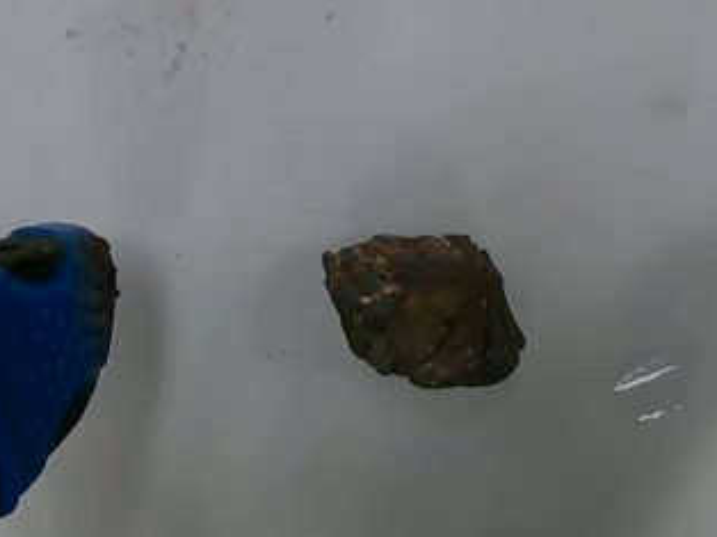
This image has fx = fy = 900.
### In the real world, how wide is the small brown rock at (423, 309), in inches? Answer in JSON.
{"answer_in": 0.9}

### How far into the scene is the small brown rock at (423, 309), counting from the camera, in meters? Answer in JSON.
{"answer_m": 0.108}

